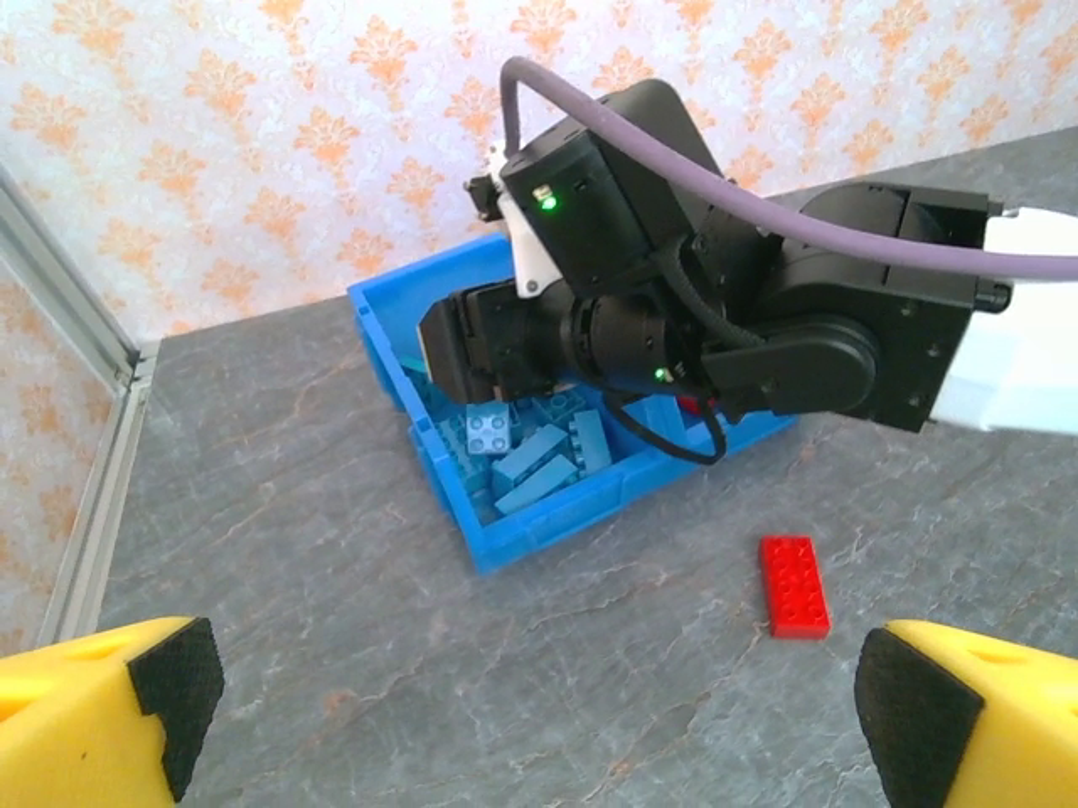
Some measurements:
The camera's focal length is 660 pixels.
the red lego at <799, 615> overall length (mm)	66
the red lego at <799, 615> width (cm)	3.4
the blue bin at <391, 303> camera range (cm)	54.0
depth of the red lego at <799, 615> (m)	0.403
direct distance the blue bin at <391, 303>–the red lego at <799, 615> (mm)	375
